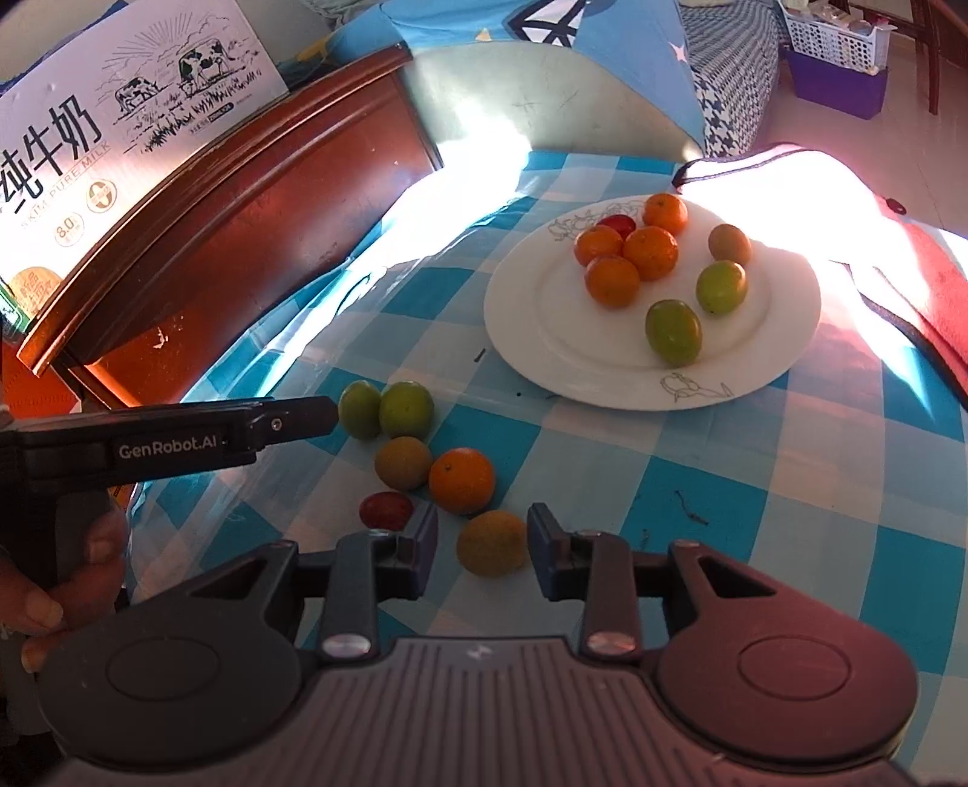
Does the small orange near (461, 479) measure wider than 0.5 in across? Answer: yes
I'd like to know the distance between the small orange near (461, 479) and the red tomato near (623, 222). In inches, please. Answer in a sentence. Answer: It comes to 8.0 in.
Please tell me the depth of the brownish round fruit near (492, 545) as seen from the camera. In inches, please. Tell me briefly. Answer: Roughly 6.8 in.
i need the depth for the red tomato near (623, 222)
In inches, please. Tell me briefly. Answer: Roughly 10.7 in from the viewpoint.
